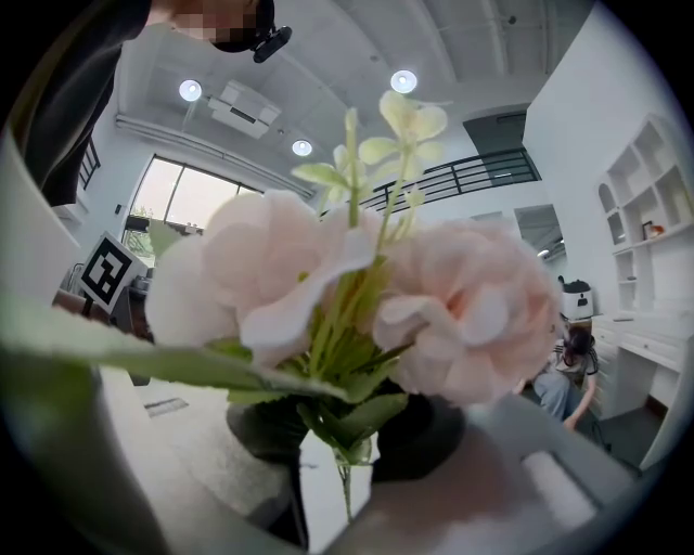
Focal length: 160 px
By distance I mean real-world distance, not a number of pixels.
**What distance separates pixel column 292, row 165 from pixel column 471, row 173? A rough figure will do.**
Approximately 18 feet.

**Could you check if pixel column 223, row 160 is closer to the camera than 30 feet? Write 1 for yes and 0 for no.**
1

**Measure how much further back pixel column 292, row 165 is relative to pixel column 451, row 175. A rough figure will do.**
Around 7 feet deeper.

